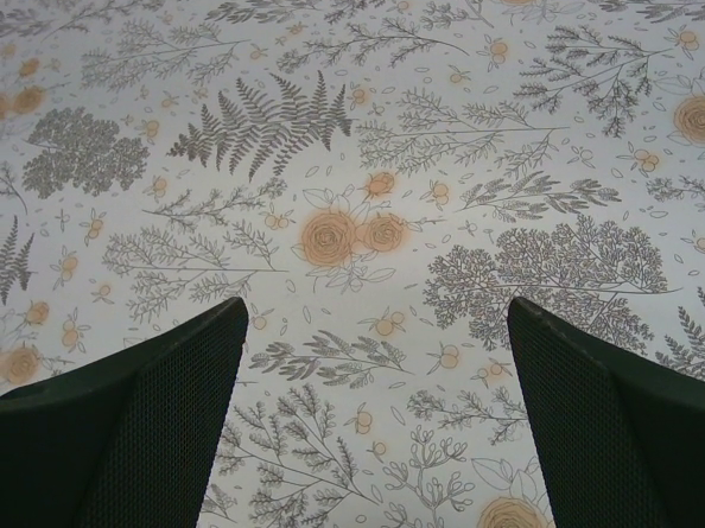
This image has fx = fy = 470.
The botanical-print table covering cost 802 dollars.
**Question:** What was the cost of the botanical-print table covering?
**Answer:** It cost 802 dollars.

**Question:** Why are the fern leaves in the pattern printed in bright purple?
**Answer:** They aren't purple; they're dark grey.

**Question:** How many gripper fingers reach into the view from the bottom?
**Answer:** Two gripper fingers reach into the view.

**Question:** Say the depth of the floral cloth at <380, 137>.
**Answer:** 0.361 m

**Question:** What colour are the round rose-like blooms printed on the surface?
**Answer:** Pale orange

